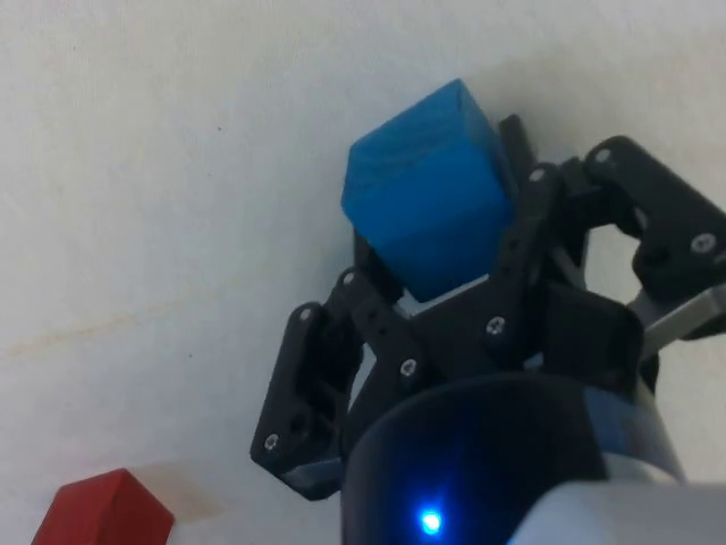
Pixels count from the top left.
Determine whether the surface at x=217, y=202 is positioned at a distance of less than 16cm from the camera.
no
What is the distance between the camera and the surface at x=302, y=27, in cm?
Maybe 24.2cm.
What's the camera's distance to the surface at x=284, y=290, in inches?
Approximately 12.2in.
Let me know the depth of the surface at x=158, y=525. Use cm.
The surface at x=158, y=525 sits about 40.3cm away.
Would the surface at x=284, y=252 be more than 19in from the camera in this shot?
no
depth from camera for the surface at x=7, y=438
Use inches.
Around 15.2in.
